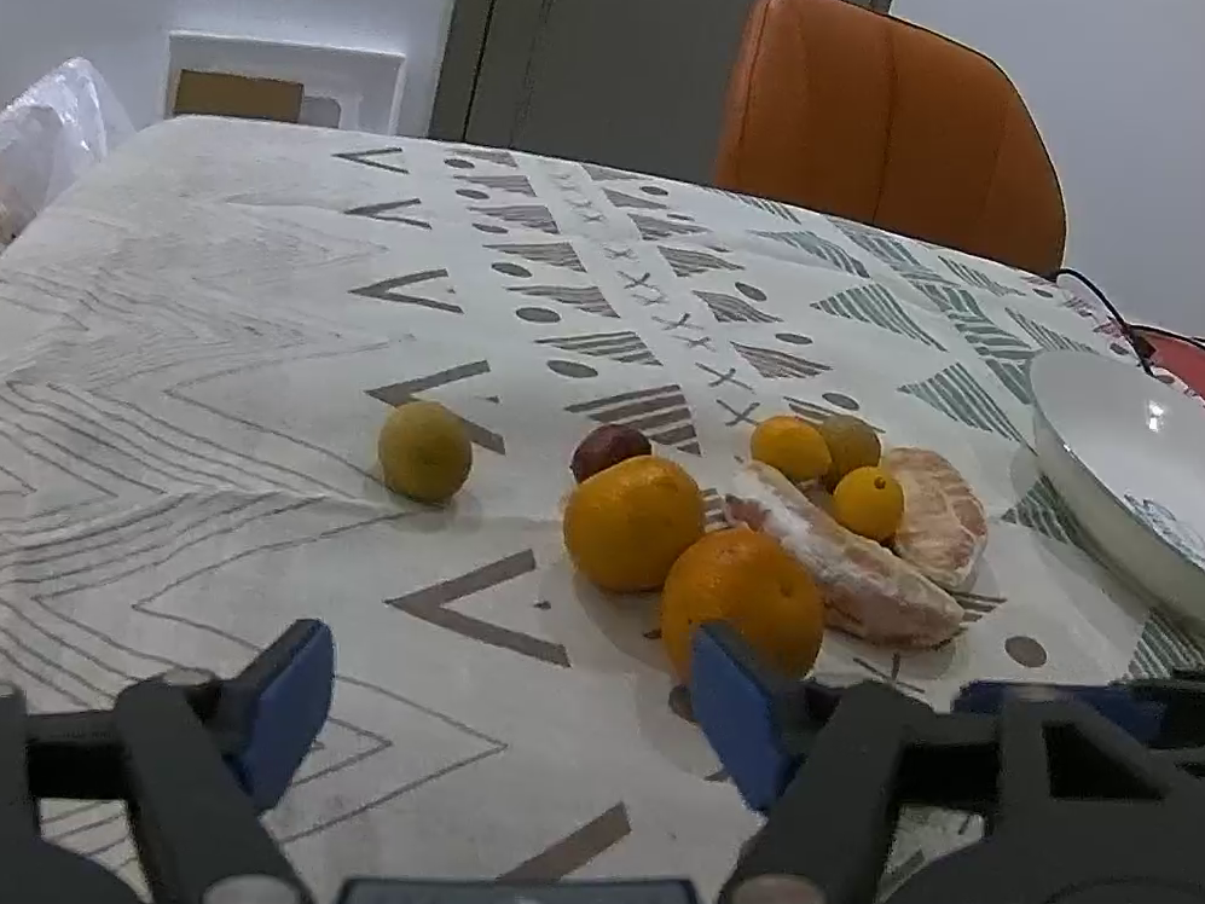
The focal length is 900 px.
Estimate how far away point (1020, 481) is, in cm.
34.1
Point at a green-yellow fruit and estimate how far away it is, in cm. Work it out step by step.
Pixel: (419, 442)
Edges: (425, 401), (425, 502)
Span in the image = 502 - 401 = 101 px
Actual span ~ 2.8 cm
Distance from the camera = focal length * actual span / span in the image = 900 * 2.8 / 101 = 25.0 cm
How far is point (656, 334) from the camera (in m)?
0.365
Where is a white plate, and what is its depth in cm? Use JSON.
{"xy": [1165, 486], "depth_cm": 36.7}
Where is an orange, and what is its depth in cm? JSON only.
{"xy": [736, 579], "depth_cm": 20.3}
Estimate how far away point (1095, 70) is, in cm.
111.9
